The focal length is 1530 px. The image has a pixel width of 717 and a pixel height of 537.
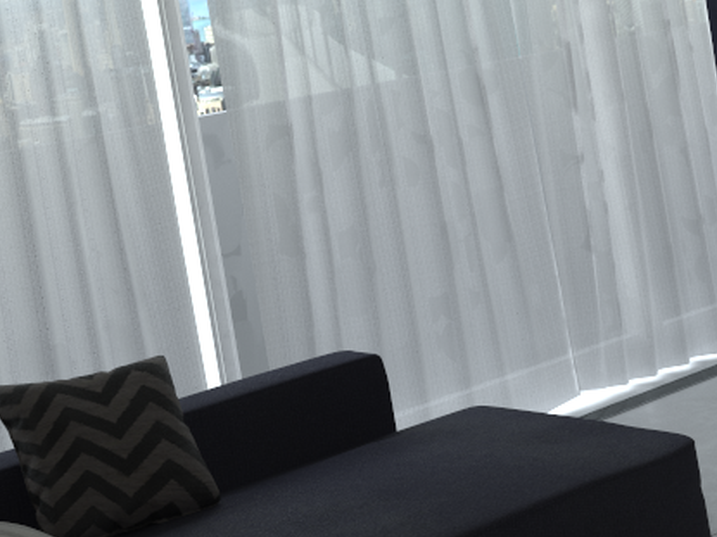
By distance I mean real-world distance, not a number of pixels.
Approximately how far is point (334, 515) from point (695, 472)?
2.66ft

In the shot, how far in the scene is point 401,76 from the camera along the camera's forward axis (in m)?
4.73

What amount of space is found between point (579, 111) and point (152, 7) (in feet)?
5.09

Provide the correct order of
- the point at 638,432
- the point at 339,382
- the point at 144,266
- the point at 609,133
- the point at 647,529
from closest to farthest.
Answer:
the point at 647,529
the point at 638,432
the point at 339,382
the point at 144,266
the point at 609,133

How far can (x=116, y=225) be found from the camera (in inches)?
167

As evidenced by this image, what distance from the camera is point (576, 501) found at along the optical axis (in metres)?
3.23

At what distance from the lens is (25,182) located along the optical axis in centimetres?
409

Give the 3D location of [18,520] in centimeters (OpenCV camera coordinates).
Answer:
(-73, 53, 347)

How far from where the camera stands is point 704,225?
17.7 feet

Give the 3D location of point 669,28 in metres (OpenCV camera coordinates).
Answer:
(1.10, -0.84, 5.31)

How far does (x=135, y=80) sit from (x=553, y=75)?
150cm

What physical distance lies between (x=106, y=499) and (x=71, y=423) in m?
0.19

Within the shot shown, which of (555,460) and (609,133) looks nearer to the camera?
(555,460)

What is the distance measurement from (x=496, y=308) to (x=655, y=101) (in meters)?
1.02

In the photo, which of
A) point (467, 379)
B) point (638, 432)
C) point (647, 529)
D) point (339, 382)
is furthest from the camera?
point (467, 379)

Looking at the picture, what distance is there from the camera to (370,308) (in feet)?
15.3

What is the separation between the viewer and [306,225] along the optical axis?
4.59 metres

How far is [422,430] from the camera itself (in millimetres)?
3864

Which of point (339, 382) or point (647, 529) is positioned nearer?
point (647, 529)

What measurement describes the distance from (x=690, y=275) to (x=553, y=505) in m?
2.41

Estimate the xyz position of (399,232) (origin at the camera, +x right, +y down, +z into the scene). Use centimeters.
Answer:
(13, -11, 472)

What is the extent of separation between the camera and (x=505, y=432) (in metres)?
3.72

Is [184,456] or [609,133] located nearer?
[184,456]
